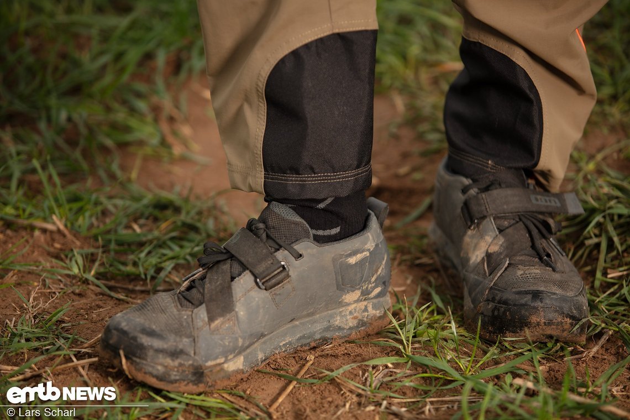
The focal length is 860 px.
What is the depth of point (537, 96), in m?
0.881
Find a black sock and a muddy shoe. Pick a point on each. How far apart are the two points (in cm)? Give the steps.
Black sock: pixel (331, 216), depth ≈ 83.0 cm
Muddy shoe: pixel (255, 302), depth ≈ 78.8 cm
Offset across the image ≈ 10.6 cm
Depth offset = 83.0 − 78.8 = 4.2 cm
Straight-line distance = √(offset across the image² + depth offset²) = √(10.6² + 4.2²) = 11.4 cm
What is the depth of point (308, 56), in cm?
76.1
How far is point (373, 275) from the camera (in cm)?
85.6
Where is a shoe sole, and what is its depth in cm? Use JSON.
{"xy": [261, 348], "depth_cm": 80.4}
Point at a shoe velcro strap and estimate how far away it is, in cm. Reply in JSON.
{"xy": [518, 203], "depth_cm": 89.7}
